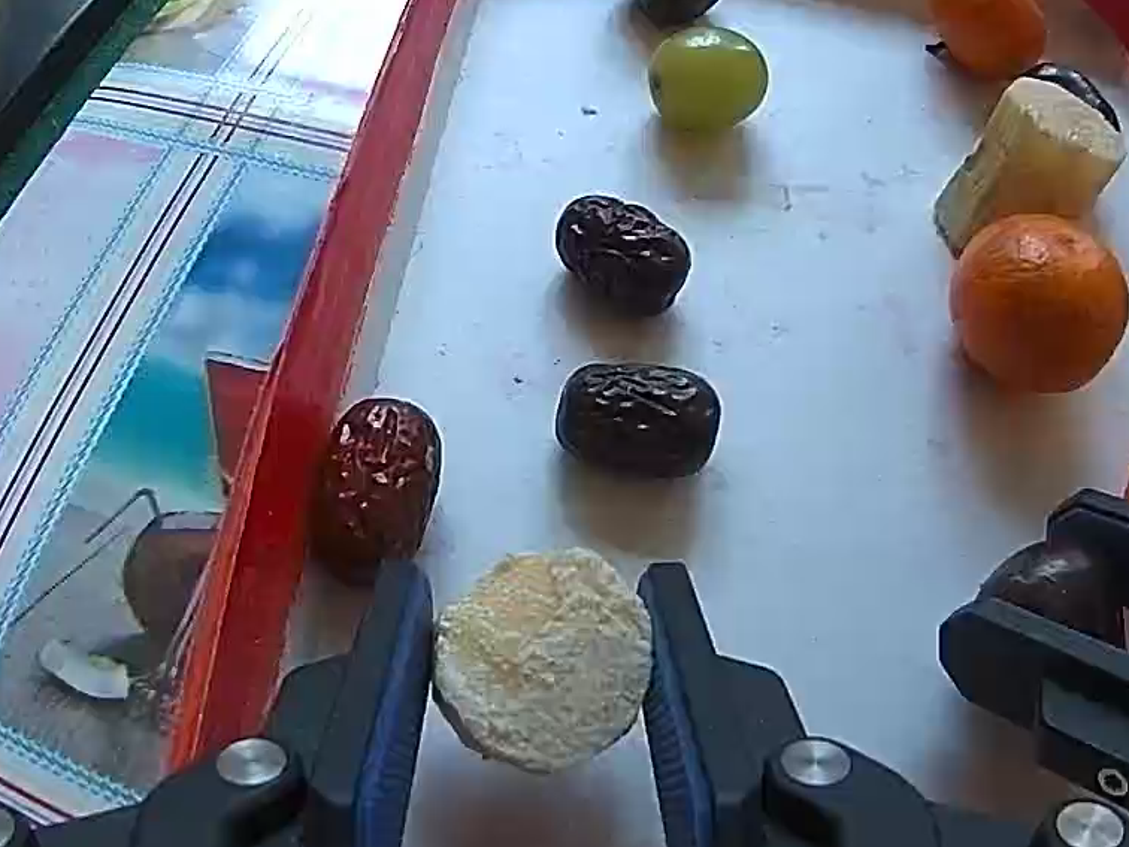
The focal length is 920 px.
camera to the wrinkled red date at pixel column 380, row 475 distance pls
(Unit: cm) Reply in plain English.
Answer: The wrinkled red date at pixel column 380, row 475 has a depth from the camera of 13.5 cm.
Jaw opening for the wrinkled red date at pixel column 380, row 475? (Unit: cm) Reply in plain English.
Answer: Width-wise, the wrinkled red date at pixel column 380, row 475 comes in at 1.8 cm.
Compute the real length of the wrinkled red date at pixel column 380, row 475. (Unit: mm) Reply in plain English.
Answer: The longest measurement of the wrinkled red date at pixel column 380, row 475 is around 29 mm.
